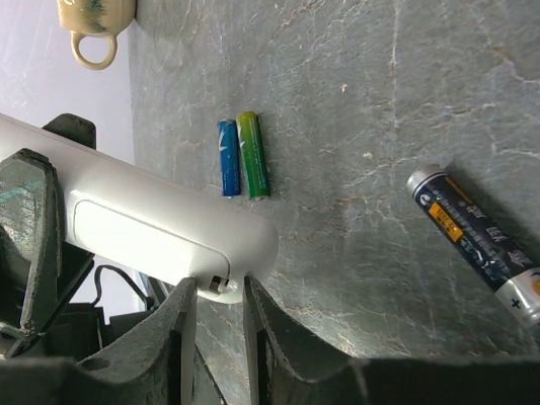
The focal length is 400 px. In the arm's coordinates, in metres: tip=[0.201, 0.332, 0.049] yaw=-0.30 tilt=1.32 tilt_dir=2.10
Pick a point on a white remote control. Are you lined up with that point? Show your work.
White remote control: pixel (170, 232)
Going straight down, the gripper lands at: (218, 285)
Error right in the picture ≈ 0.000 m
Error up in the picture ≈ 0.022 m
Picture right, in the arm's axes = (cos(yaw), sin(yaw)) = (cos(-0.30), sin(-0.30)) = (0.955, -0.296)
Picture up, in the arm's axes = (-sin(yaw), cos(yaw)) = (0.296, 0.955)
Move = error right × picture right + error up × picture up = 0.000 × (0.955, -0.296) + 0.022 × (0.296, 0.955) = (0.007, 0.021) m
Goal = tip + move = (0.201, 0.332) + (0.007, 0.021) = (0.208, 0.353) m
Distance to move = √(0.007² + 0.021²) = 0.022 m
Lined up (within 0.02 m)? 0.022 ≥ 0.02, so no
